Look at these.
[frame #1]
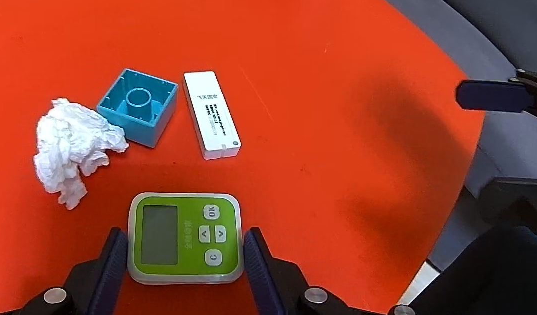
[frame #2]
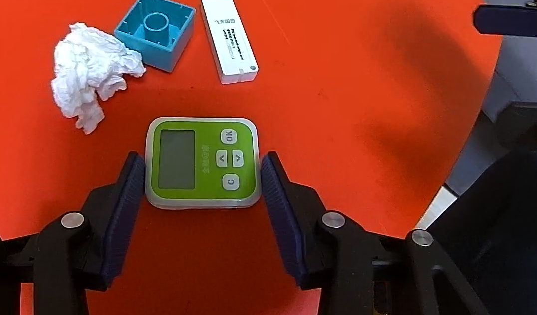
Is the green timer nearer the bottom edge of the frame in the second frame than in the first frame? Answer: No.
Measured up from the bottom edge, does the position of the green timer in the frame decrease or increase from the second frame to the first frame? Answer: Decrease.
